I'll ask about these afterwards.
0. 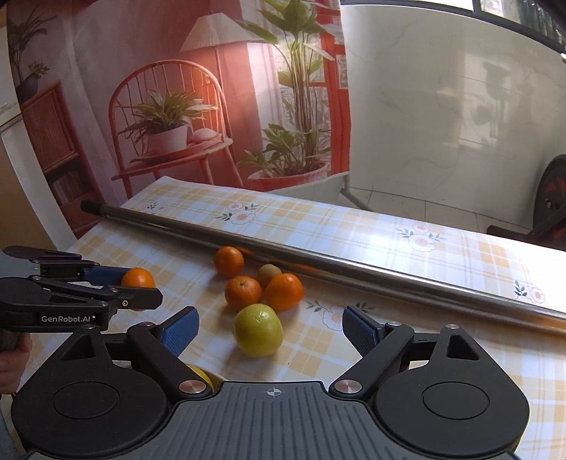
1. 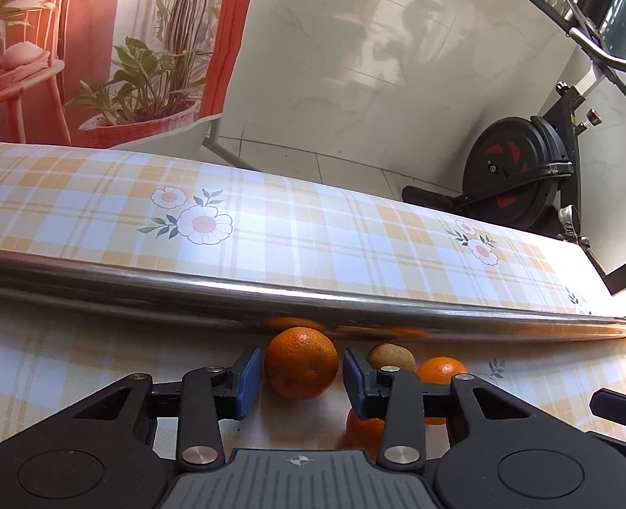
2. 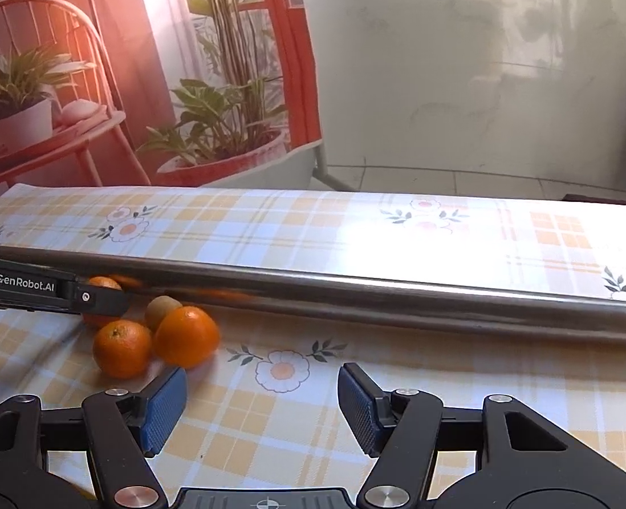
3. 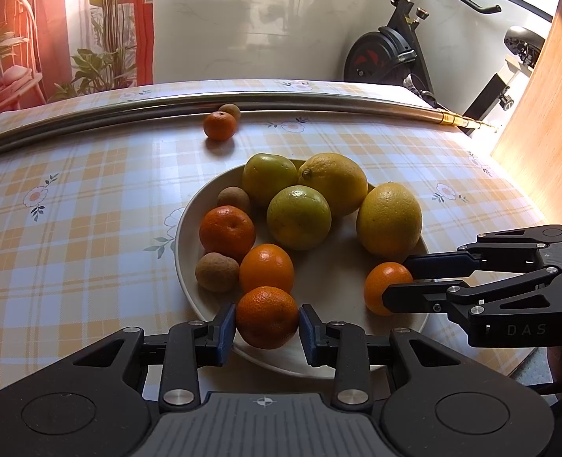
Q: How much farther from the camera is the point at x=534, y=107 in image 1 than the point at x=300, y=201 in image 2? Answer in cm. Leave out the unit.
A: 77.9
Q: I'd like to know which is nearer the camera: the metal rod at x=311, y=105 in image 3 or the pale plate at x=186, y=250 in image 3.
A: pale plate
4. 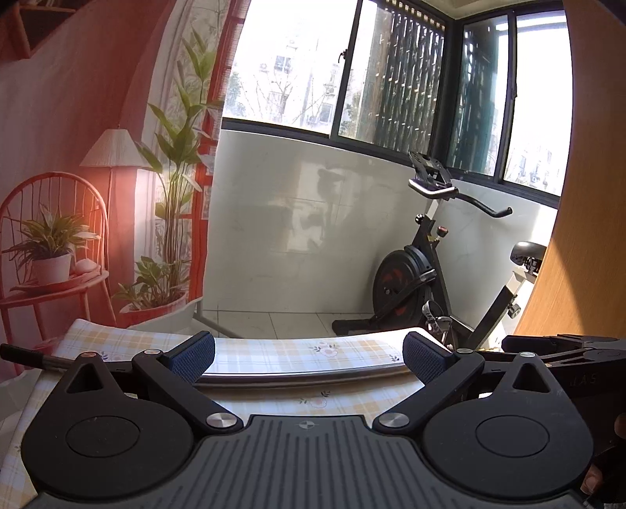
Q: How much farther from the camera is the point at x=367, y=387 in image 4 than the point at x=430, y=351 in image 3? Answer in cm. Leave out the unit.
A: 44.7
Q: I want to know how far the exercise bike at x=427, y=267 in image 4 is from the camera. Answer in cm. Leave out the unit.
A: 129.1
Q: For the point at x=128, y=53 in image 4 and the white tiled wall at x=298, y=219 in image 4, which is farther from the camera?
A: white tiled wall at x=298, y=219 in image 4
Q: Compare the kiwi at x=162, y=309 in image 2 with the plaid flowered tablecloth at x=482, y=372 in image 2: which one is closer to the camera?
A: plaid flowered tablecloth
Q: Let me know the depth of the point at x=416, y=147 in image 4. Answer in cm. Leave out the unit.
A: 177.7
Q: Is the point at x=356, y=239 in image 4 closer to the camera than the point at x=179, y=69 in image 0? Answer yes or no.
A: no
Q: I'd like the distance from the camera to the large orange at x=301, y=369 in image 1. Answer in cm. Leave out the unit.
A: 13.7
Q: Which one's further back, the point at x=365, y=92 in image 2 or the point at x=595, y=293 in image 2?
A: point at x=365, y=92 in image 2
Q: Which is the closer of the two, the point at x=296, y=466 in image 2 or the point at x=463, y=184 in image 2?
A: point at x=296, y=466 in image 2
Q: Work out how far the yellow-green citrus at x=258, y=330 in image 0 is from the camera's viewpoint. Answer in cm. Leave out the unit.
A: 20.5
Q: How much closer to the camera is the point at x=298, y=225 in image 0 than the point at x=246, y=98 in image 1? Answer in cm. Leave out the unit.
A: 73.3
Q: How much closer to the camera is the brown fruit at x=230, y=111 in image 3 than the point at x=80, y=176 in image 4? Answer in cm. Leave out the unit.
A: 29.9
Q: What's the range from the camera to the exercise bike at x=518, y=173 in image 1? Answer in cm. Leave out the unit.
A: 98.8
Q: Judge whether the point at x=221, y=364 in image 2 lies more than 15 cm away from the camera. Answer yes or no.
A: yes
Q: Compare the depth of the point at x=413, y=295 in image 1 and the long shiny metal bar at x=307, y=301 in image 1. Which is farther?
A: point at x=413, y=295 in image 1
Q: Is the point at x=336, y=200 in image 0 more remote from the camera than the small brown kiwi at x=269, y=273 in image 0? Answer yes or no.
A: yes
